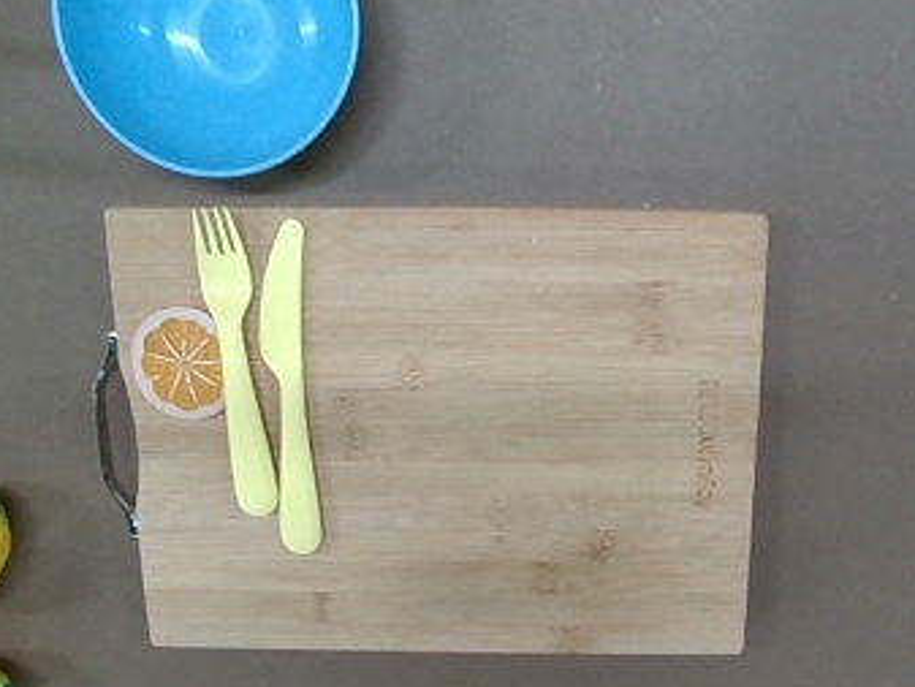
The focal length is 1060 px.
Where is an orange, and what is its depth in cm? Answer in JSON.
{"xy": [177, 362], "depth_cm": 53.2}
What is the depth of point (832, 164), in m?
0.521
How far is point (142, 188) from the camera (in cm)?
52.5
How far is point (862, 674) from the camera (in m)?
0.595
